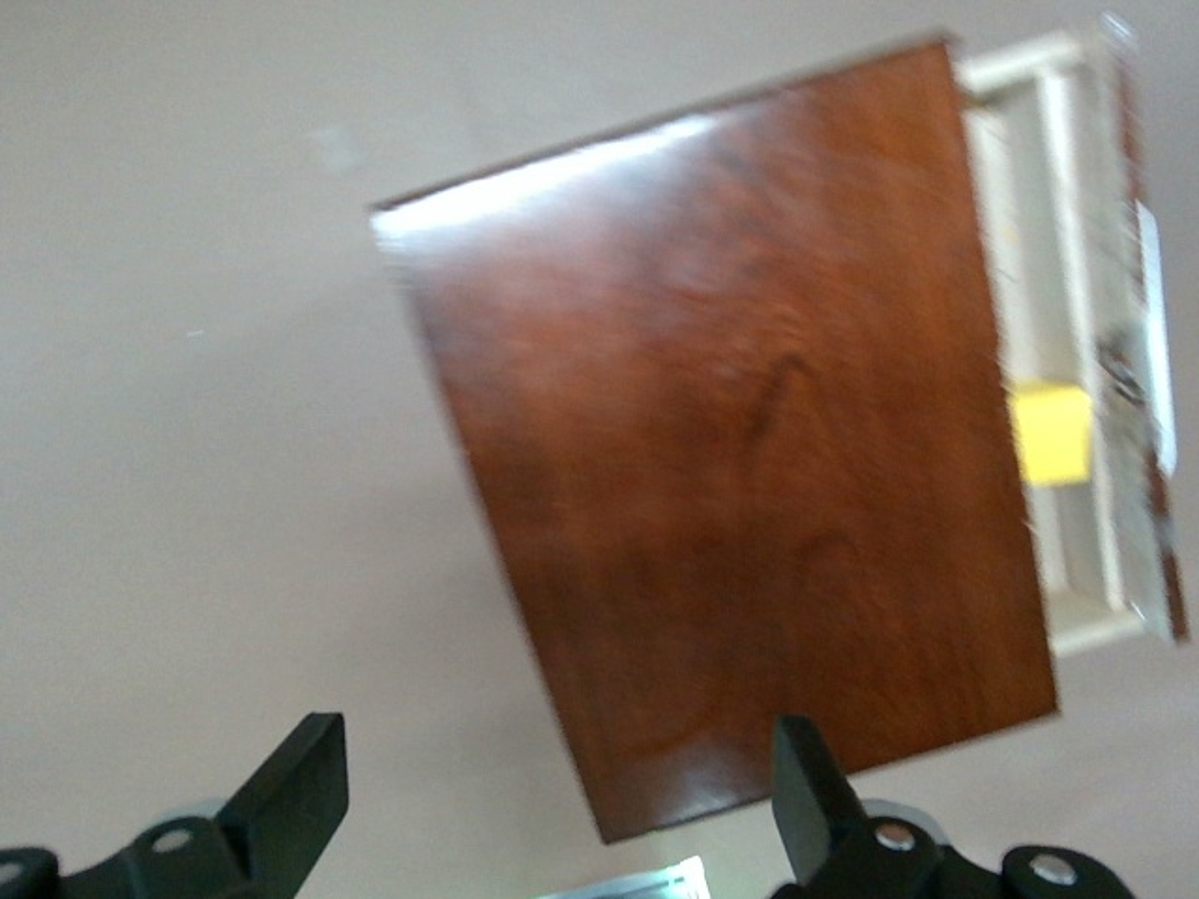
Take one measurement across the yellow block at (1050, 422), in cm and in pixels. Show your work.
True span ≈ 6.0 cm
Edges: (1050, 383), (1050, 484)
Span in the image = 484 − 383 = 101 px
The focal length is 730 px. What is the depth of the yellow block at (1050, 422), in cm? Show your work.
Depth = focal length × true span / span in the image = 730 × 6.0 / 101 = 43.4 cm
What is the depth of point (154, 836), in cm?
10.5
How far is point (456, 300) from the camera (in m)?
0.320
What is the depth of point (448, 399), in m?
0.330
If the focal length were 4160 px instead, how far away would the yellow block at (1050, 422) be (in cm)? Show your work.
Depth = focal length × true span / span in the image = 4160 × 6.0 / 101 = 247.1 cm
